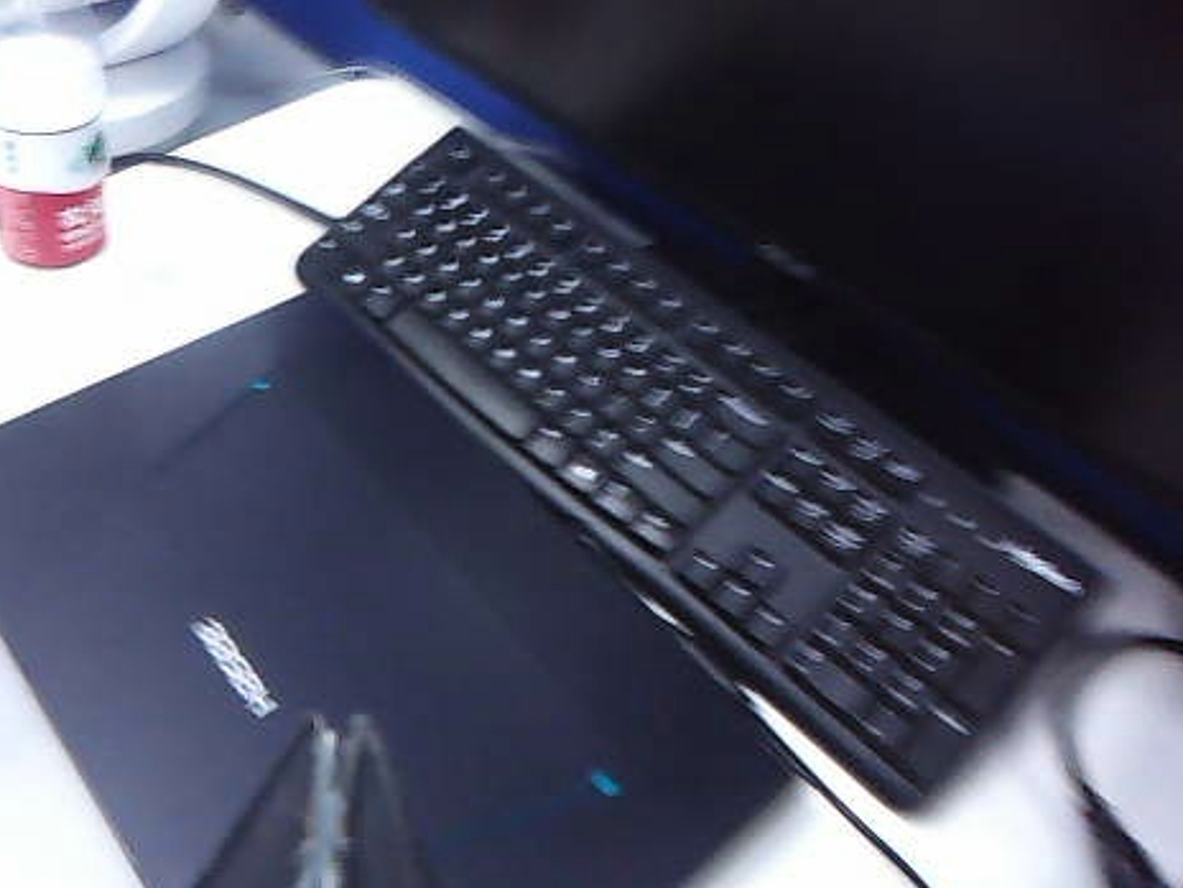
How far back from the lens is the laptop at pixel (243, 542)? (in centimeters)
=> The camera is 53.4 cm from the laptop at pixel (243, 542).
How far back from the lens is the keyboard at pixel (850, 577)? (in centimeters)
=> The camera is 54.9 cm from the keyboard at pixel (850, 577).
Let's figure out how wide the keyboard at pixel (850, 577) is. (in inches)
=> 5.7 in wide.
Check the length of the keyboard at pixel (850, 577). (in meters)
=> Somewhere around 0.428 m.
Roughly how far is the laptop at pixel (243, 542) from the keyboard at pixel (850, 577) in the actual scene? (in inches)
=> Close to 11.2 in.
